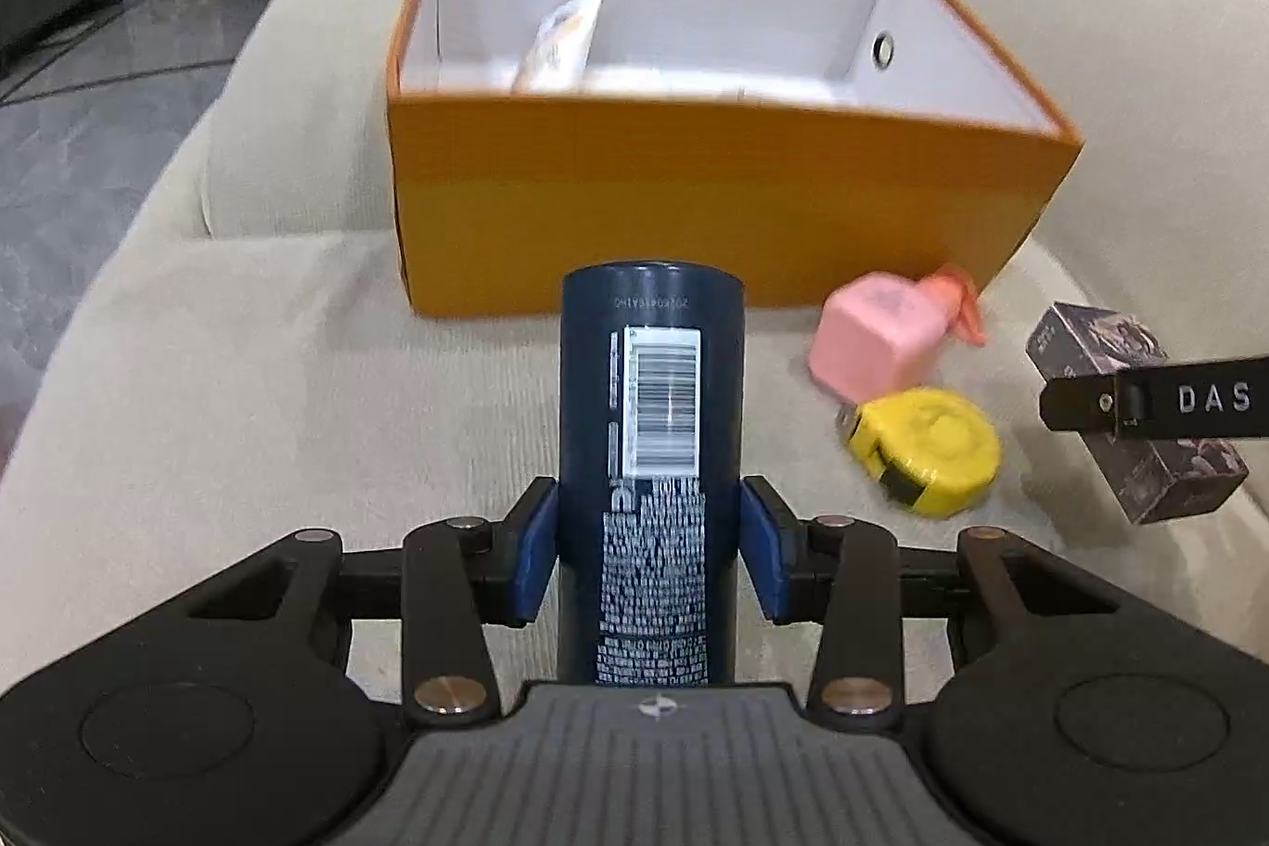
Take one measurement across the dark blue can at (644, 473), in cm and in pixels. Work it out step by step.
True size ≈ 3.4 cm
Opposite edges: (559, 471), (738, 476)
Size in pixels = √((738 - 559)² + (476 - 471)²) = 179 px
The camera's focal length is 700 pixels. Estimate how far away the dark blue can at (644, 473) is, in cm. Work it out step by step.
Distance from the camera = focal length · true size / size in pixels = 700 · 3.4 / 179 = 13.3 cm
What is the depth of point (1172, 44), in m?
0.364
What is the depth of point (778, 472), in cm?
24.4
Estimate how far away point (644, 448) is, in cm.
12.7
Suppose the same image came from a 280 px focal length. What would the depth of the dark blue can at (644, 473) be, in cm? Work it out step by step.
Distance from the camera = focal length · true size / size in pixels = 280 · 3.4 / 179 = 5.3 cm
